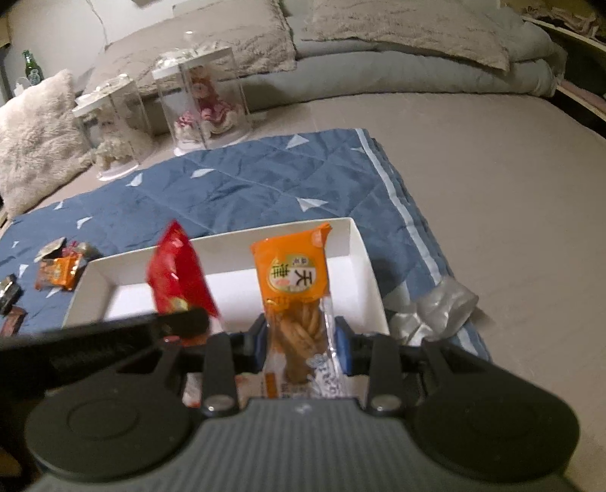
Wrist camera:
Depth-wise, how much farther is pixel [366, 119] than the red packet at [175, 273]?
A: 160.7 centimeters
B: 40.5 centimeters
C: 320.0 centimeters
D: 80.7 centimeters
B
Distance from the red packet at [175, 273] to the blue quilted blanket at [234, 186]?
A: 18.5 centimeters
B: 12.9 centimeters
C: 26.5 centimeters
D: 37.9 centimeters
C
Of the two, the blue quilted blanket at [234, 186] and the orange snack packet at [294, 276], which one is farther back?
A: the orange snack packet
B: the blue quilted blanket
B
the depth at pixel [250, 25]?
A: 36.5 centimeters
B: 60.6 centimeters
B
